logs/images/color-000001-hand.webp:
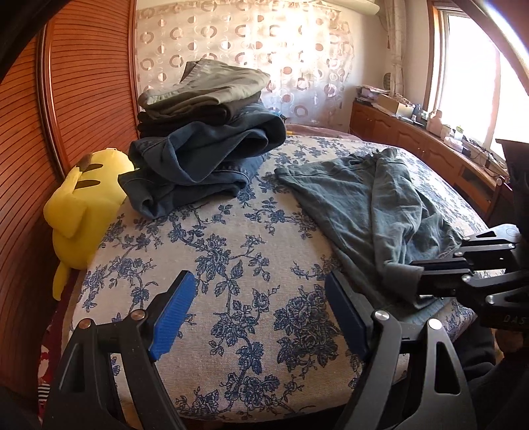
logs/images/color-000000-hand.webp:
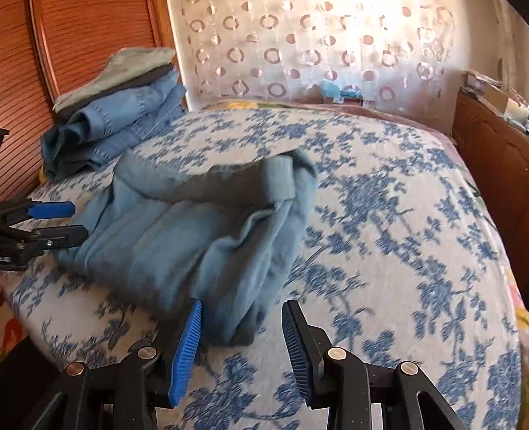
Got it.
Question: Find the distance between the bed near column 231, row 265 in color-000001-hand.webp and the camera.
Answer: around 179 mm

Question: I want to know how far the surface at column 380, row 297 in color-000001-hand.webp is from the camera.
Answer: around 141 mm

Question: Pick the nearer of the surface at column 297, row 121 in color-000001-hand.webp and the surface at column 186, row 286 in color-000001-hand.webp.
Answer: the surface at column 186, row 286 in color-000001-hand.webp

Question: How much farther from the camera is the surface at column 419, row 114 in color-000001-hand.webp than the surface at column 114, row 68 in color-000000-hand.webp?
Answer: 938 mm

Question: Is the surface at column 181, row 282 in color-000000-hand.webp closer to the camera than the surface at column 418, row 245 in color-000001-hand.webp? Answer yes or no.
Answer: yes

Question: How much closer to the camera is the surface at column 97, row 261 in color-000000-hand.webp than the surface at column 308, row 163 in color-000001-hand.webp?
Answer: 186 mm

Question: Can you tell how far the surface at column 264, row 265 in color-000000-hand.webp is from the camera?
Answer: around 135 mm

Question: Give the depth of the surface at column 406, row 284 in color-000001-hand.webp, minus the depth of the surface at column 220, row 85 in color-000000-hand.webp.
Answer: -1978 mm

